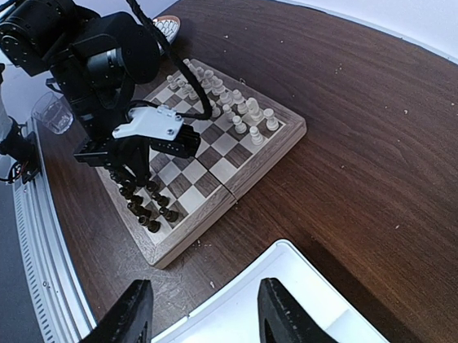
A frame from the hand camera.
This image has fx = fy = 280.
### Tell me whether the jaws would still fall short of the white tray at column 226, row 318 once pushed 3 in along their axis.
yep

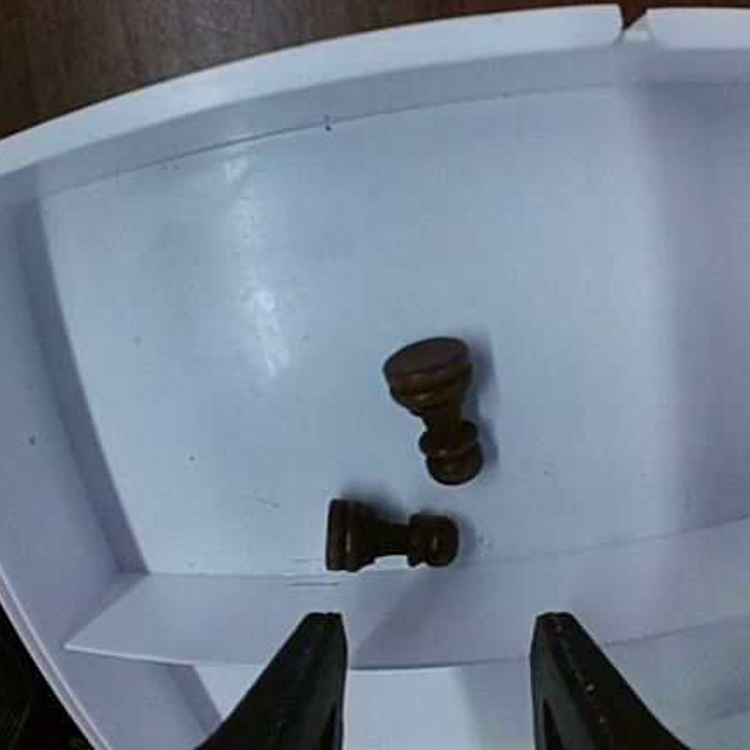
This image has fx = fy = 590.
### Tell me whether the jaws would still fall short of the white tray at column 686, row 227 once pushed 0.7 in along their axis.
yep

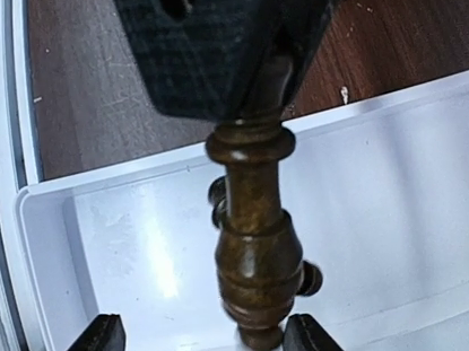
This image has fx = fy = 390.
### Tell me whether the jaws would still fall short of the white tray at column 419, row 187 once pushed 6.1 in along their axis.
nope

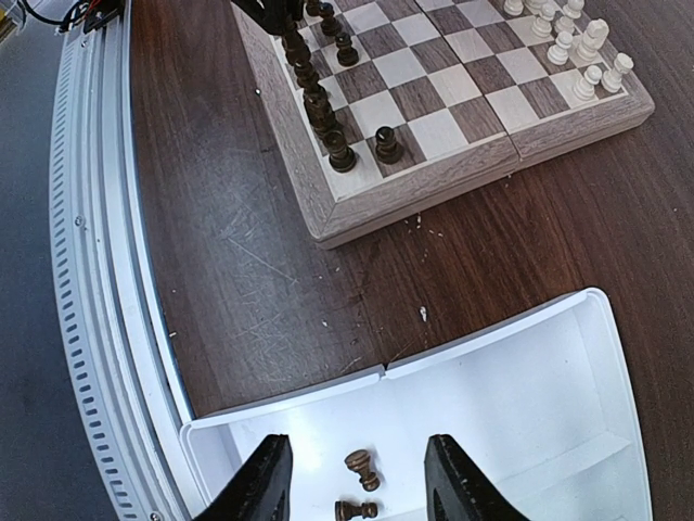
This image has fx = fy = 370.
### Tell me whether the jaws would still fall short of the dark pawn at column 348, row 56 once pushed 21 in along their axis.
nope

